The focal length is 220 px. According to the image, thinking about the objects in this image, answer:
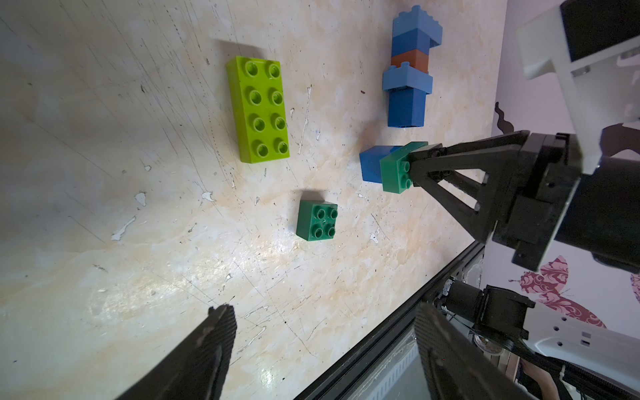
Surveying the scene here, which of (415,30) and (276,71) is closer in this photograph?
(276,71)

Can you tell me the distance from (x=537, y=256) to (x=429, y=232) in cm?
28.4

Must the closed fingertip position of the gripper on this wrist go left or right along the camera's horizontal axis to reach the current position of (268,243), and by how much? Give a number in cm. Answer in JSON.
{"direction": "left", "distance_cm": 4.7}

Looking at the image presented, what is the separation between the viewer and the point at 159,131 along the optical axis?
0.13m

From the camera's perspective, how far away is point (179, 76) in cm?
13.5

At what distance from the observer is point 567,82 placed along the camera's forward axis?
0.12 m

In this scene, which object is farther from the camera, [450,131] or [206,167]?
[450,131]

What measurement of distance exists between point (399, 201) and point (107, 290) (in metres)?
0.31

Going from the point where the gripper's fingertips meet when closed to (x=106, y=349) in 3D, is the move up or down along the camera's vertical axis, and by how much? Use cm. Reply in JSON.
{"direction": "down", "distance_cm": 3.5}

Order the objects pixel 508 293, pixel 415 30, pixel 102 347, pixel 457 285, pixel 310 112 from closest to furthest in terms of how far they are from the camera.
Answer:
pixel 102 347 → pixel 310 112 → pixel 415 30 → pixel 508 293 → pixel 457 285

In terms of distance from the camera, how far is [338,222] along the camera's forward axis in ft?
0.81

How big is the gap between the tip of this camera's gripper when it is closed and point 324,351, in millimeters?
205

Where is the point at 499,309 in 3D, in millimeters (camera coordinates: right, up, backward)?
(315, -196, -397)

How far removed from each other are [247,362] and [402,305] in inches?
11.12

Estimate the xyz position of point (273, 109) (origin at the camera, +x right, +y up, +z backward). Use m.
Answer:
(-0.034, 0.055, -0.157)

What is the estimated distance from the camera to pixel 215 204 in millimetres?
158

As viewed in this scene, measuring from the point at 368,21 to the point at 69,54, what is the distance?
0.24m

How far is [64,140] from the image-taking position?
0.354 ft

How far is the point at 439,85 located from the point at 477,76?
0.603ft

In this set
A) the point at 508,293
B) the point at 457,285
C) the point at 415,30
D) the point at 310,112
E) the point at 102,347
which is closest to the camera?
the point at 102,347

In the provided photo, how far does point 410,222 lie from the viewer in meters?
0.36

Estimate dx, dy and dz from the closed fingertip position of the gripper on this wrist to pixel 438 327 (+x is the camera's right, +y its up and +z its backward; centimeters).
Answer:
(4.1, 0.6, 1.7)

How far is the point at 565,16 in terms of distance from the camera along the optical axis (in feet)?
0.39

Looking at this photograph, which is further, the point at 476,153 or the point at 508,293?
the point at 508,293

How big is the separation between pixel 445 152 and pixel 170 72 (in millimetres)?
221

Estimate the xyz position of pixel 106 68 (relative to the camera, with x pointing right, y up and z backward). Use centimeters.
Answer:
(-11.1, 5.9, -11.4)

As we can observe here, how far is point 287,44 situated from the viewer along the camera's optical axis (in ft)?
0.58
